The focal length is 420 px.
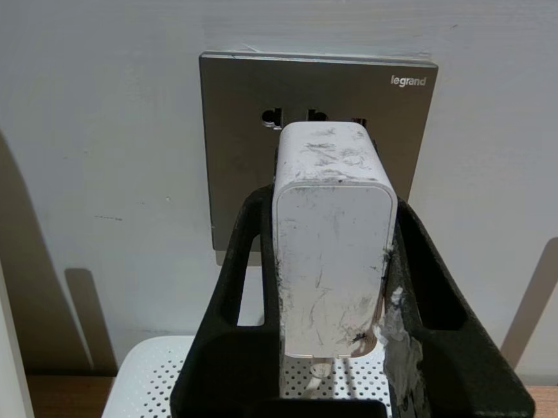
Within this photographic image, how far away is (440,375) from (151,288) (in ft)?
0.631

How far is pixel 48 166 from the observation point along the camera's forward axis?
192 millimetres

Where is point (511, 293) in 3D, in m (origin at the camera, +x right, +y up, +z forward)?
(0.131, -0.048, 0.228)

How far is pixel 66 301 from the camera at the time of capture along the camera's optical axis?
24.3 centimetres

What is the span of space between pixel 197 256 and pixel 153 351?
0.069 m

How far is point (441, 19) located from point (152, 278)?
0.186 metres

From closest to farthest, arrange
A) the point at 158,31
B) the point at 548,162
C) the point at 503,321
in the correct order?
the point at 158,31
the point at 548,162
the point at 503,321

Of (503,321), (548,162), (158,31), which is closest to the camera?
(158,31)

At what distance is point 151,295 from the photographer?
9.34 inches

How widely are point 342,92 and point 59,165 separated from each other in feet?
0.430

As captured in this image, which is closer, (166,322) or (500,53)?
(500,53)

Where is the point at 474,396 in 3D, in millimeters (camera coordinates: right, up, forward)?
(32, -31, 66)

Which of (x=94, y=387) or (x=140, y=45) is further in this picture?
(x=94, y=387)

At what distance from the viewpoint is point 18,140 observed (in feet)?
0.609

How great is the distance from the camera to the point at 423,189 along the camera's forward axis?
0.192 meters

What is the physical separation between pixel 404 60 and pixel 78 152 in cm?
14.4

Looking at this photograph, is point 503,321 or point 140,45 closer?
point 140,45

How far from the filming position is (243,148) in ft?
0.568

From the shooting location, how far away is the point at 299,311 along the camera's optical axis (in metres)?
0.114

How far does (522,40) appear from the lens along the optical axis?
155mm

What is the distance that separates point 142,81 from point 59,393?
21.3cm

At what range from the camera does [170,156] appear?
187 mm

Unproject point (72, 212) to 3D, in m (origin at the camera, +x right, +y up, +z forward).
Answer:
(-0.101, -0.002, 0.207)
